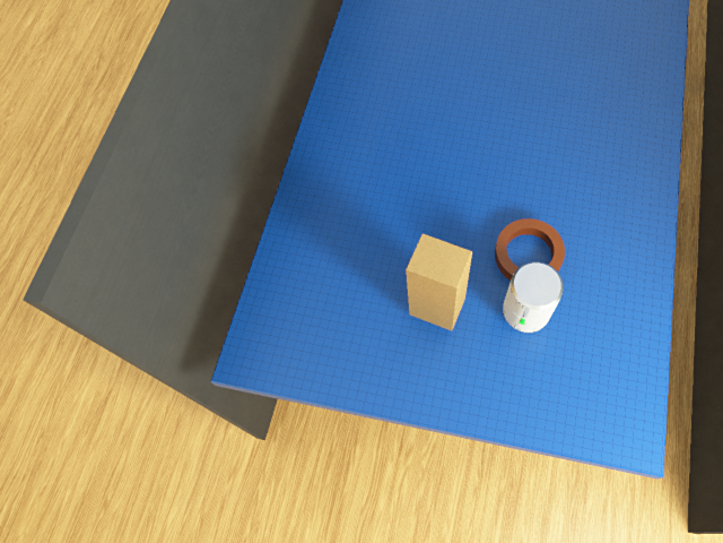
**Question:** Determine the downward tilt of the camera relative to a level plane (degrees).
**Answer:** 66°

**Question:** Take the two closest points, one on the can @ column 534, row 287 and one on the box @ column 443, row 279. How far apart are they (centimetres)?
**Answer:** 6cm

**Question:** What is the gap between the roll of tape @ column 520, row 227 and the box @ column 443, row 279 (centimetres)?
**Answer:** 8cm

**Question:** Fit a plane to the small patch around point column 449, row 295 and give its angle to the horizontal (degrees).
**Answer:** 90°

